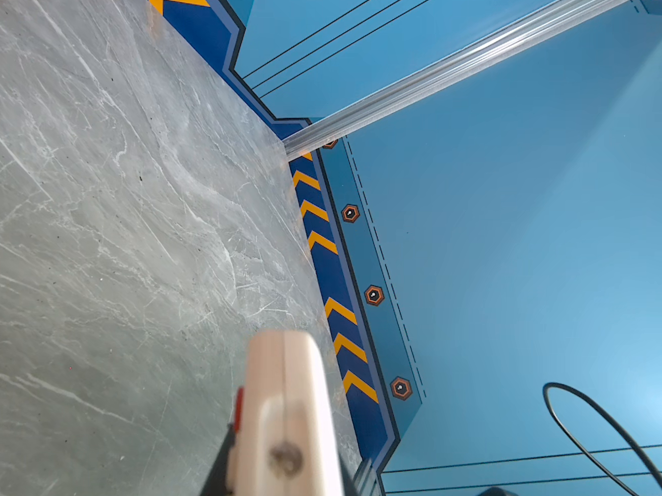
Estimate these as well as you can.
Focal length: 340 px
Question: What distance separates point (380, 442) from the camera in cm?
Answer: Somewhere near 76.8 cm.

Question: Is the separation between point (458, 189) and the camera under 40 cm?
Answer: No

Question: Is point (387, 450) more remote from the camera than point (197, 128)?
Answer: Yes

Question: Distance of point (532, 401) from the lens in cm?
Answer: 72.1 cm from the camera.

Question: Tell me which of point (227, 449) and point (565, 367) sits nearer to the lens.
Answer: Point (227, 449) is closer.

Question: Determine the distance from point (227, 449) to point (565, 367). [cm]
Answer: Estimated: 80.0 cm.

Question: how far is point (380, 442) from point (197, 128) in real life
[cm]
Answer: It's about 70.2 cm.

